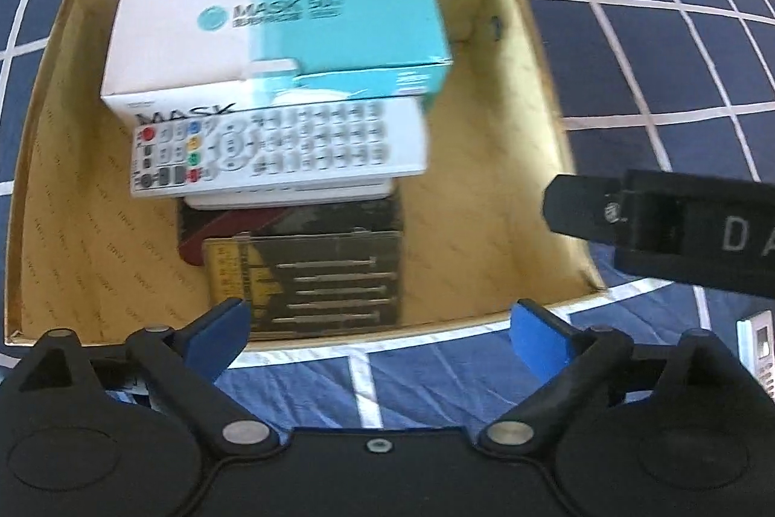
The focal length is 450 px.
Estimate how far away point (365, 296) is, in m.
0.286
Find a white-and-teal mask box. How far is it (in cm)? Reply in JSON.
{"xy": [288, 28], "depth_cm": 23.8}
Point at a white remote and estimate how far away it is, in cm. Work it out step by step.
Position in the image: (344, 142)
Edges: (273, 106), (280, 186)
Size in pixels = √((280 - 273)² + (186 - 106)²) = 80 px
Actual size ≈ 4.6 cm
Distance = focal length · actual size / size in pixels = 450 · 4.6 / 80 = 25.9 cm
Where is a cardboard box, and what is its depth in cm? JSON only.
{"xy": [96, 265], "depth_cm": 28.2}
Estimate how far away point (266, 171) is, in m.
0.243
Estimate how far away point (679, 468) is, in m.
0.045
